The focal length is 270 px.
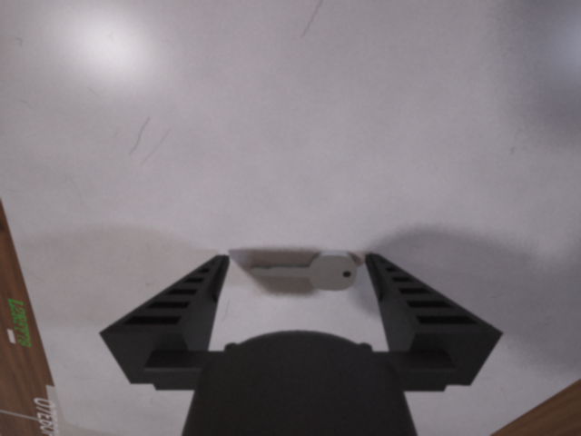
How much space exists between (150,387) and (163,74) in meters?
0.210

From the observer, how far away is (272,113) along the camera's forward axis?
0.317 feet

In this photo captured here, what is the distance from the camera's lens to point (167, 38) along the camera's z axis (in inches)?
3.42

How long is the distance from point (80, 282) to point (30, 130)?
0.081 meters

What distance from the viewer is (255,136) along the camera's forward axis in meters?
0.101

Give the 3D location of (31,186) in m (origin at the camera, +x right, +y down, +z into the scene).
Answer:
(-0.112, -0.014, 0.118)

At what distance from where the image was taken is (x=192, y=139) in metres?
0.103

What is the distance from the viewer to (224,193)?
0.114 m

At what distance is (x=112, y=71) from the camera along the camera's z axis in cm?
9.3

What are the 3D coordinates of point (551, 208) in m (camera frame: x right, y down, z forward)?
(0.103, -0.004, 0.108)

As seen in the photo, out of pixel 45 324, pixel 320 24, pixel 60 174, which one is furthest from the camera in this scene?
pixel 45 324

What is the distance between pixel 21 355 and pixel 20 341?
19 mm

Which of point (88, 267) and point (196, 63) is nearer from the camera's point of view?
point (196, 63)

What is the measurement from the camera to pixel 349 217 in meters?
0.116

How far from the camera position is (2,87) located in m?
0.098

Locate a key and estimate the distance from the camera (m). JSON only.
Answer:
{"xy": [318, 271], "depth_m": 0.127}

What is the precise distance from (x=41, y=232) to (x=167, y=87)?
0.100 meters

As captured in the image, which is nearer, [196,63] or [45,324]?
[196,63]
